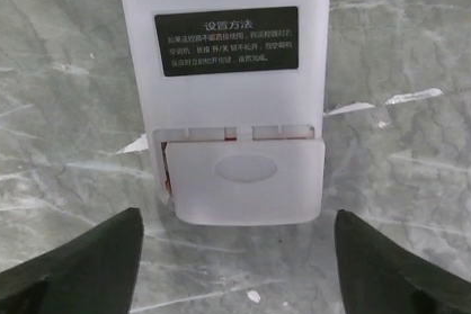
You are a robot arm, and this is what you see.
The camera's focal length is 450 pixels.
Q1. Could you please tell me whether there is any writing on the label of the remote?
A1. Yes, the label has lines of Chinese characters printed on it.

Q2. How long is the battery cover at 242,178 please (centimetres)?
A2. 4.8 centimetres

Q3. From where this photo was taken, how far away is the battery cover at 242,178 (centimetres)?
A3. 14.0 centimetres

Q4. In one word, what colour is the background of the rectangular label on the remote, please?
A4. Black

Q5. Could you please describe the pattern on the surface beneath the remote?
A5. The surface has a marble-like pattern with pale, irregular veins.

